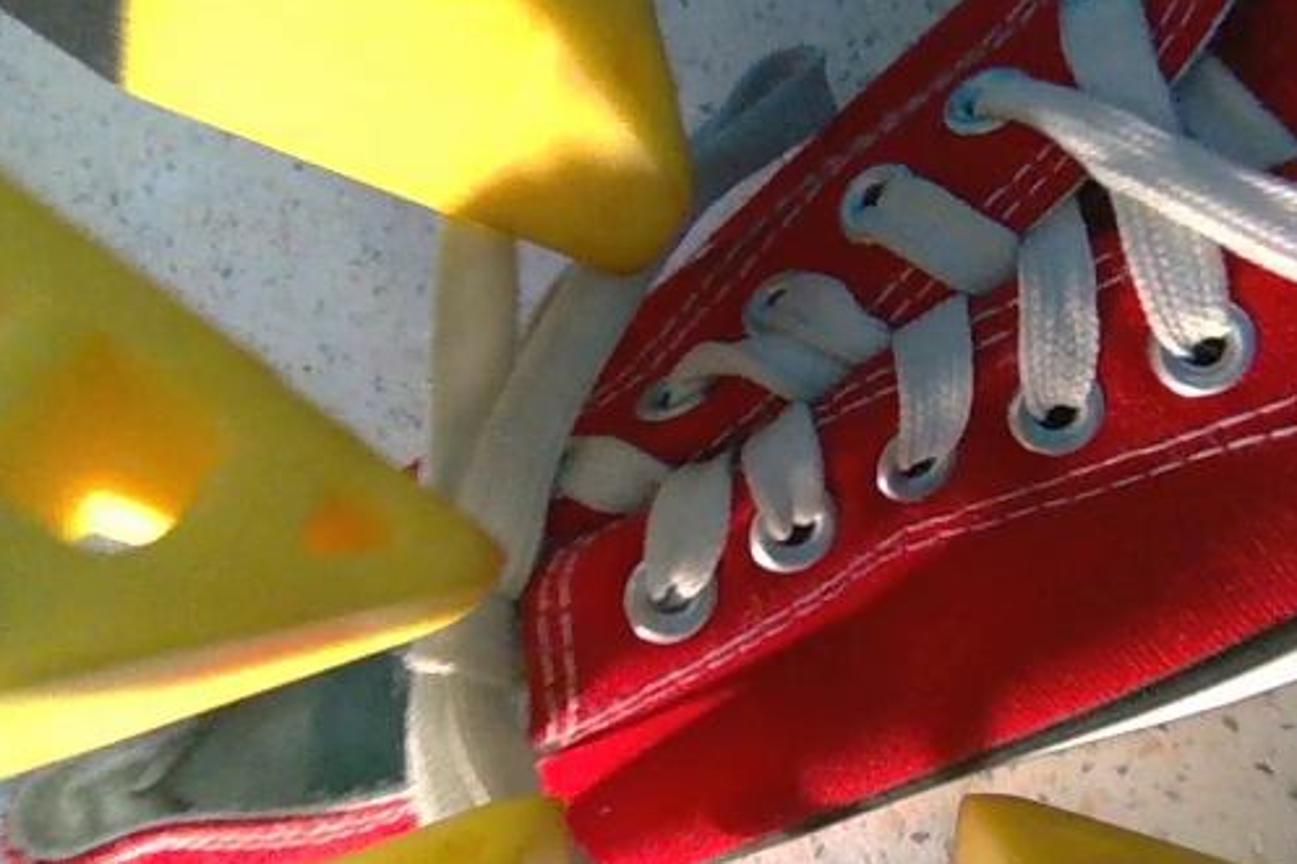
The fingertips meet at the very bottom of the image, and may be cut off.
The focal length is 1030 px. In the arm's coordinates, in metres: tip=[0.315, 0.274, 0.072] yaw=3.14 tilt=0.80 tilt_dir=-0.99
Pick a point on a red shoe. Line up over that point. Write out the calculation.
Red shoe: pixel (1126, 489)
Spot straight below the gripper: (886, 804)
Error right in the image ~ 0.029 m
Error up in the image ~ 0.034 m
Image right, in the arm's axes = (cos(yaw), sin(yaw)) = (cos(3.14), sin(3.14)) = (-1.000, 0.002)
Image up, in the arm's axes = (-sin(yaw), cos(yaw)) = (-0.002, -1.000)
Move = error right * image right + error up * image up = 0.029 * (-1.000, 0.002) + 0.034 * (-0.002, -1.000) = (-0.029, -0.034) m
Goal = tip + move = (0.315, 0.274) + (-0.029, -0.034) = (0.286, 0.240) m
Length of the move = sqrt((-0.029)**2 + (-0.034)**2) = 0.045 m
Lined up before moving (within 0.02 m)? 0.045 >= 0.02, so no
